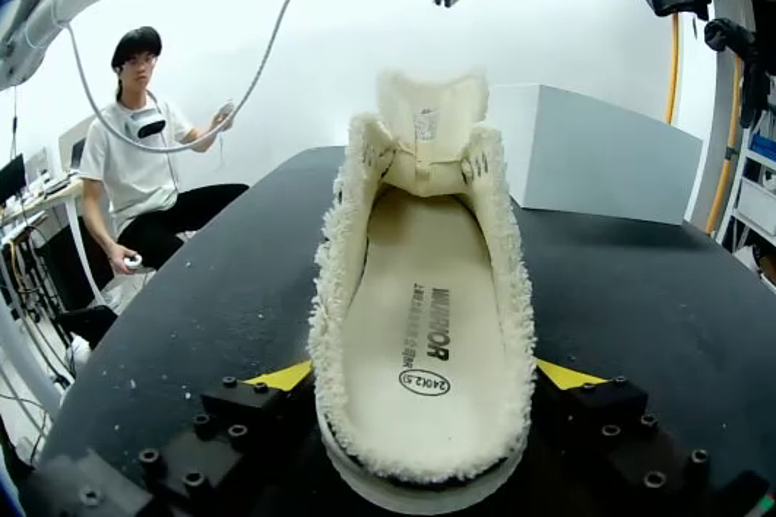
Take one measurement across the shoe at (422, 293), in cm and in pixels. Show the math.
Real size ≈ 6.8 cm
Opposite edges: (317, 293), (529, 293)
Apparent size = 529 − 317 = 212 px
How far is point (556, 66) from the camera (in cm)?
111.0
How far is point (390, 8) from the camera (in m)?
0.97
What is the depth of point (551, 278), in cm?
21.0
